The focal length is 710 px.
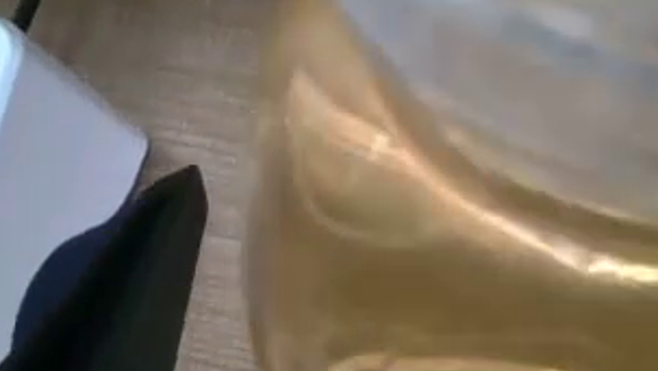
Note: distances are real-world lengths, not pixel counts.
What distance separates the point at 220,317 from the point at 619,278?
3.90 inches

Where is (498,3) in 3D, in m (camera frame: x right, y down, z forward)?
(0.048, -0.051, 0.198)

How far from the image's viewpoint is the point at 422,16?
0.654 feet

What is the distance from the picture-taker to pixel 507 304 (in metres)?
0.163

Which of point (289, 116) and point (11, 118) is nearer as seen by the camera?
point (11, 118)

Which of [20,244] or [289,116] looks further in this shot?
[289,116]

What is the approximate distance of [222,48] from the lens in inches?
8.42

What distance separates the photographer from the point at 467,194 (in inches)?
6.91

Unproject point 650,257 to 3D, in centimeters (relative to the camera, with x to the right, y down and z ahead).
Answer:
(7.6, 1.7, 16.1)

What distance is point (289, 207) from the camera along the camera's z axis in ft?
0.601

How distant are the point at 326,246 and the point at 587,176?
68 millimetres

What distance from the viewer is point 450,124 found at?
0.609 ft

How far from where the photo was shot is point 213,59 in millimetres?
213

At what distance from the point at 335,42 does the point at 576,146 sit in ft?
0.233

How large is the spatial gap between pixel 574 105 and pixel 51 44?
154mm

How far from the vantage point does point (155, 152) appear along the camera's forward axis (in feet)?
0.673

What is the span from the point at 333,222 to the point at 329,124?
1.06 inches

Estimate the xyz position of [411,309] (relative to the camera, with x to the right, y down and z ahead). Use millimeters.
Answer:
(20, 30, 168)

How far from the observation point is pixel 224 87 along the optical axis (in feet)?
0.685

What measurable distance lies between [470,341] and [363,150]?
56mm
